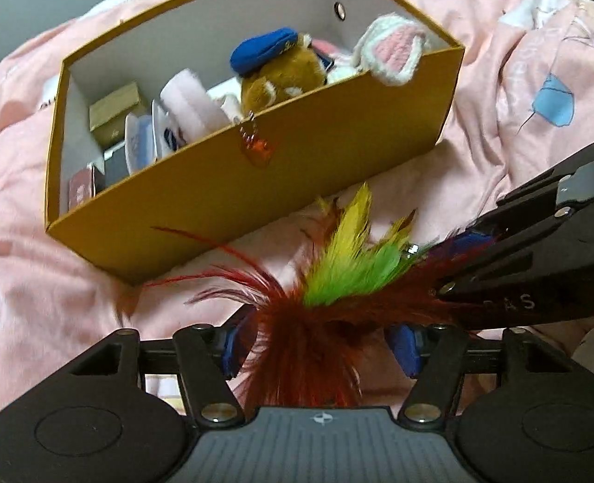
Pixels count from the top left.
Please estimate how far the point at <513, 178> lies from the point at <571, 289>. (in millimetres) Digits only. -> 175
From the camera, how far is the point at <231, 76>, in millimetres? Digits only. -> 355
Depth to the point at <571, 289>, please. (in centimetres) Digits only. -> 7.6
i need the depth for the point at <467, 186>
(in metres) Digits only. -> 0.244
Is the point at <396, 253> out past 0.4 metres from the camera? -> No
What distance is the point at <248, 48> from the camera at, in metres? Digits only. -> 0.202
